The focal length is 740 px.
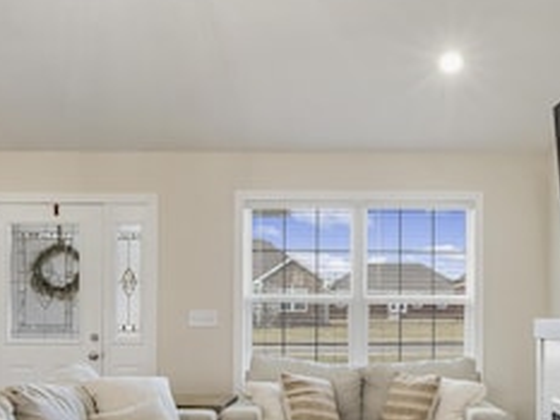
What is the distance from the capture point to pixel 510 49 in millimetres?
4786

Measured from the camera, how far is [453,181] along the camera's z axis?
18.5ft

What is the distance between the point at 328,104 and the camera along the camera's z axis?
532 cm

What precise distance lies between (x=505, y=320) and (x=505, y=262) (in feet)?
1.43

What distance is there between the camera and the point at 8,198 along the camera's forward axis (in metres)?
5.92

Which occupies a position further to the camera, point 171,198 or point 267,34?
point 171,198

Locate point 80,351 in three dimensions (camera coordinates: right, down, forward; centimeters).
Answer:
(-152, 111, 570)

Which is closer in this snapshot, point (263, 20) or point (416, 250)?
point (263, 20)

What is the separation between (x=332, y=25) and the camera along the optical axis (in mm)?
4742

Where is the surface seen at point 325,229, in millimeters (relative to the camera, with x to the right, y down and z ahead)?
(368, 170, 5782)

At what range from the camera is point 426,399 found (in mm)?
4705

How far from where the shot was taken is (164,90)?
5.29 metres

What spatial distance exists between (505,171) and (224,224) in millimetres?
2168

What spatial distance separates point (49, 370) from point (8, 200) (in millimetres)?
1349

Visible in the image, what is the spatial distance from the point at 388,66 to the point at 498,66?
71 cm

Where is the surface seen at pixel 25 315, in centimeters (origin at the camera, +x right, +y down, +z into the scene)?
(-196, 84, 582)

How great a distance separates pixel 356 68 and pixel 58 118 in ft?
7.19

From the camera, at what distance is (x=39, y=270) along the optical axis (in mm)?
5868

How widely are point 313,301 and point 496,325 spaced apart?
140 centimetres

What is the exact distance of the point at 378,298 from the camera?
5.66 meters
